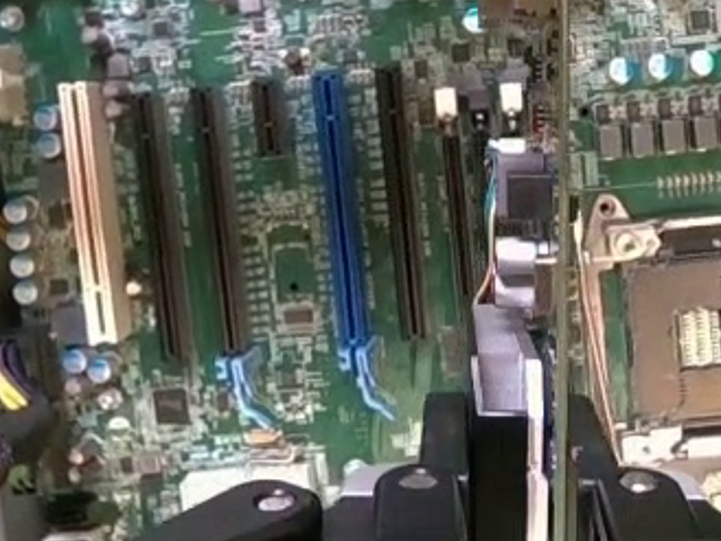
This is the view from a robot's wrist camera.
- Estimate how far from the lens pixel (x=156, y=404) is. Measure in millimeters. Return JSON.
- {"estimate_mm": 307}
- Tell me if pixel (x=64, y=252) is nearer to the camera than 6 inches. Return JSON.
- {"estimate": false}
